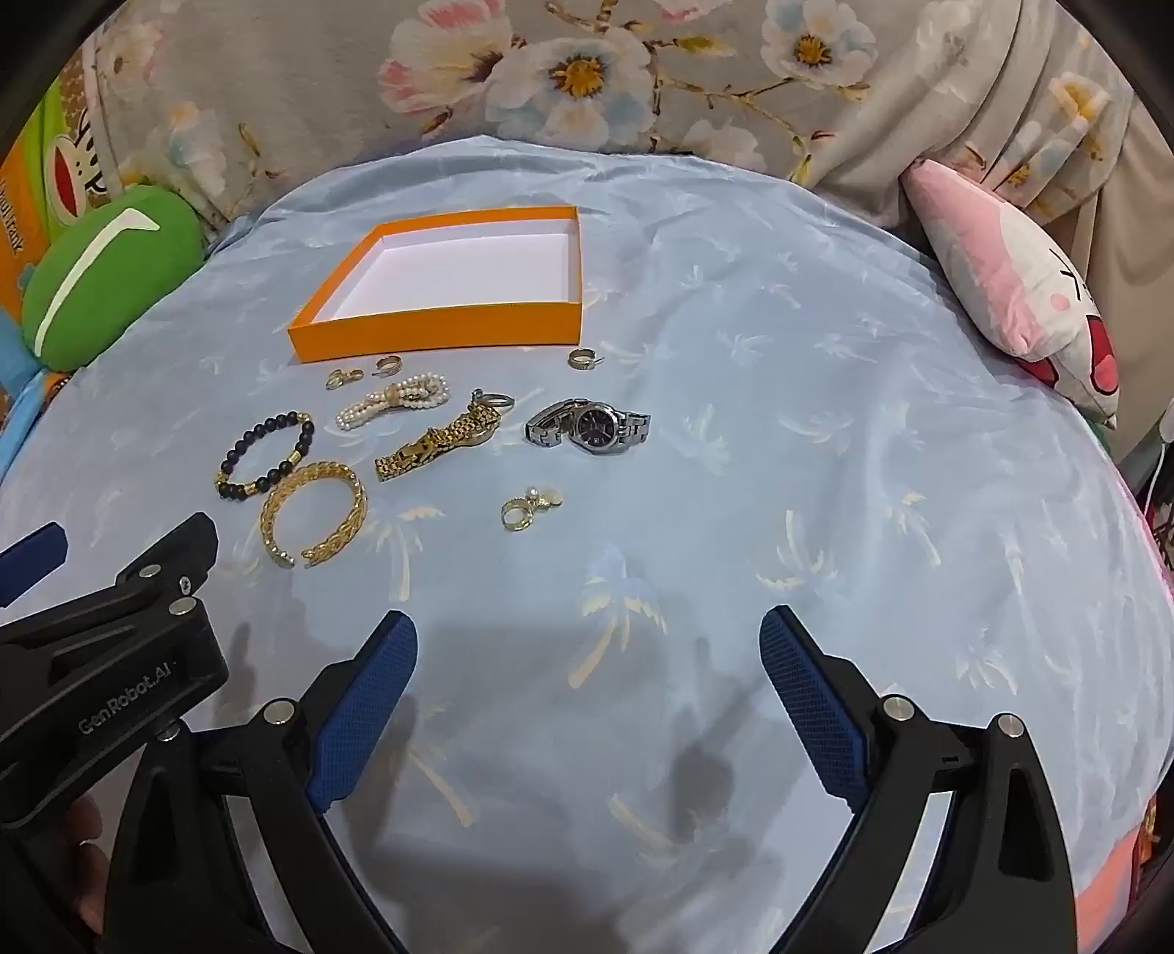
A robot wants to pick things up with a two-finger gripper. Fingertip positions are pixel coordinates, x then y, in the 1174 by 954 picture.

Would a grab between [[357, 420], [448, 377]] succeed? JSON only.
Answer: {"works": false, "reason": "slips"}

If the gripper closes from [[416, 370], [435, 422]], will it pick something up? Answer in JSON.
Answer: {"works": true}

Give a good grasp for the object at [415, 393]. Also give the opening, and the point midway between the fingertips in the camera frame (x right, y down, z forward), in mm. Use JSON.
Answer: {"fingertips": [[395, 371], [413, 429]], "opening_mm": 59, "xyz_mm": [-106, -54, 240]}

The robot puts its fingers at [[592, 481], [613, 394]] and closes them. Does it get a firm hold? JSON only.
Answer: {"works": true}

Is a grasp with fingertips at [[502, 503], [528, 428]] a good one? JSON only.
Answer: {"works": false, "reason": "misses"}

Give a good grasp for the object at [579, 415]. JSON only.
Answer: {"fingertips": [[557, 466], [621, 397]]}

